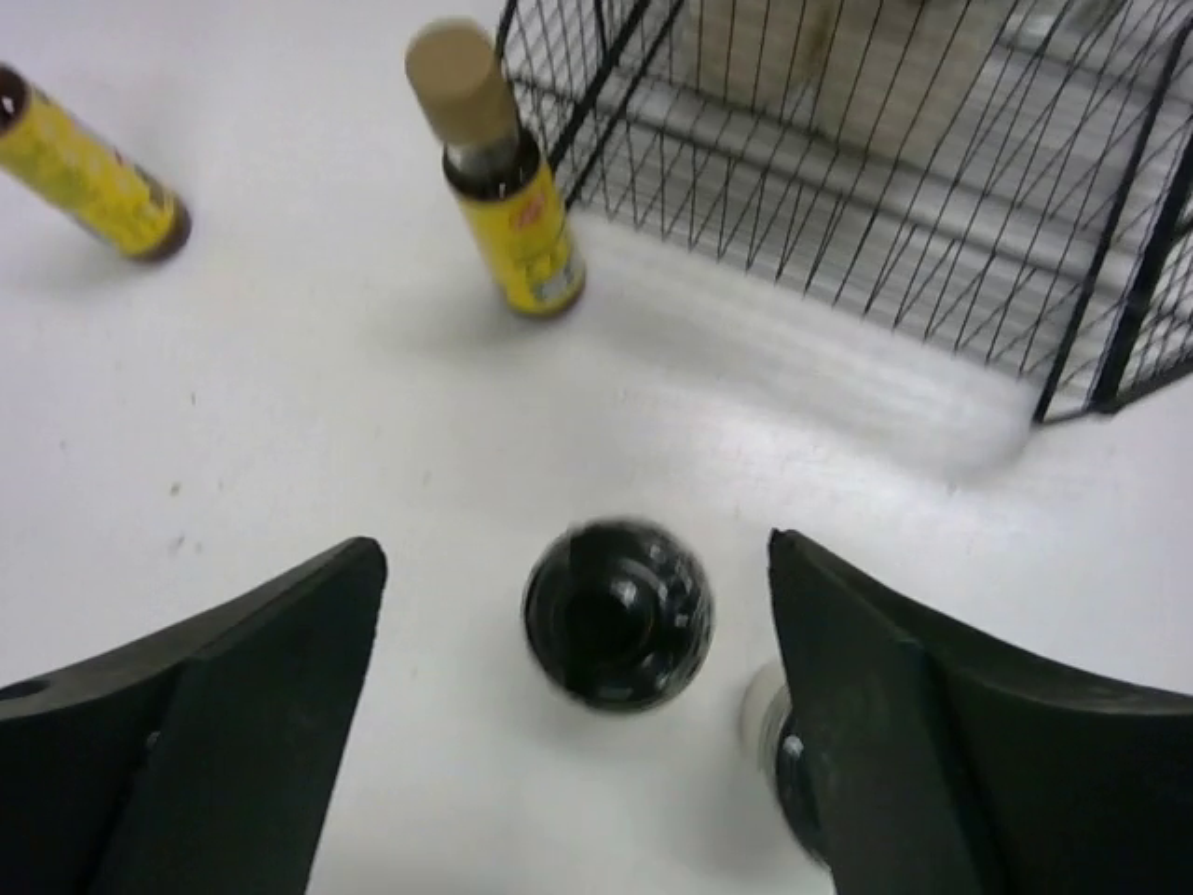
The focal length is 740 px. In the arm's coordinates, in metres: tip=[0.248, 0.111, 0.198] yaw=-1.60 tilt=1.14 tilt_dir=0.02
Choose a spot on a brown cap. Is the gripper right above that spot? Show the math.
Brown cap: at (453, 69)
Going straight down, the gripper lands at: (607, 576)
Gap right in the image ~ -0.040 m
Gap up in the image ~ 0.147 m
Image right, in the arm's axes = (cos(yaw), sin(yaw)) = (cos(-1.60), sin(-1.60)) = (-0.029, -1.000)
Image up, in the arm's axes = (-sin(yaw), cos(yaw)) = (1.000, -0.029)
Move = gap right * image right + gap up * image up = -0.040 * (-0.029, -1.000) + 0.147 * (1.000, -0.029) = (0.148, 0.036) m
Target = tip + move = (0.248, 0.111) + (0.148, 0.036) = (0.396, 0.147) m
Length of the move = sqrt(0.148**2 + 0.036**2) = 0.152 m
Lined up (within 0.02 m)? 0.152 >= 0.02, so no
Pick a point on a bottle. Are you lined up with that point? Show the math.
Bottle: at (494, 166)
Going straight down, the gripper lands at: (607, 576)
Gap right in the image ~ -0.038 m
Gap up in the image ~ 0.142 m
Image right, in the arm's axes = (cos(yaw), sin(yaw)) = (cos(-1.60), sin(-1.60)) = (-0.029, -1.000)
Image up, in the arm's axes = (-sin(yaw), cos(yaw)) = (1.000, -0.029)
Move = gap right * image right + gap up * image up = -0.038 * (-0.029, -1.000) + 0.142 * (1.000, -0.029) = (0.143, 0.034) m
Target = tip + move = (0.248, 0.111) + (0.143, 0.034) = (0.391, 0.145) m
Length of the move = sqrt(0.143**2 + 0.034**2) = 0.147 m
Lined up (within 0.02 m)? 0.147 >= 0.02, so no
